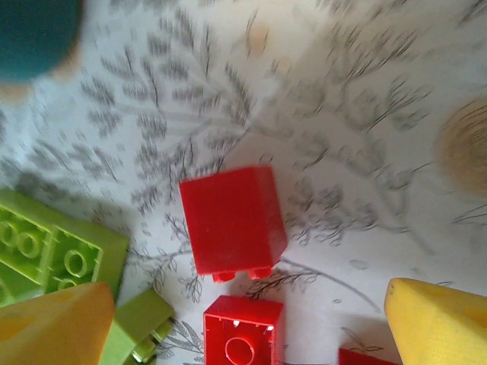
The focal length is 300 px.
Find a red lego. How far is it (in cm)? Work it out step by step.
Location: (232, 221)
Endpoints: (224, 171), (245, 271)
Size in pixels = √((245 − 224)² + (271 − 171)²) = 102 px
True size ≈ 3.8 cm
Depth = focal length × true size / size in pixels = 300 × 3.8 / 102 = 11.2 cm
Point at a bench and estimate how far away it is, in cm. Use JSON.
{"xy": [358, 115], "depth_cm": 12.5}
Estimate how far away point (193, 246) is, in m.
0.118
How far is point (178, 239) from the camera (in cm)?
15.5
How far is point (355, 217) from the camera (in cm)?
12.7
